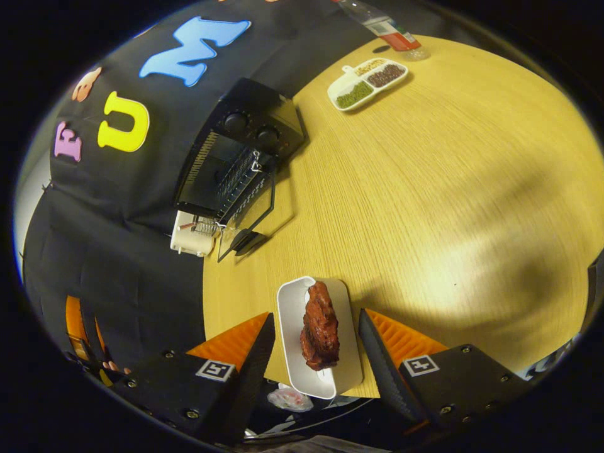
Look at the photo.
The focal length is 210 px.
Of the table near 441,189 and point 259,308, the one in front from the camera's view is the table near 441,189.
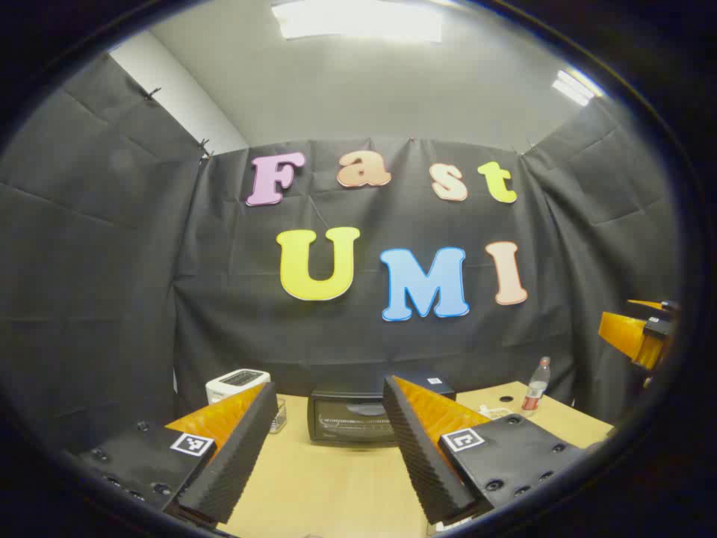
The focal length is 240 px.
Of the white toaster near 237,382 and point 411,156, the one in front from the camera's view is the white toaster near 237,382.
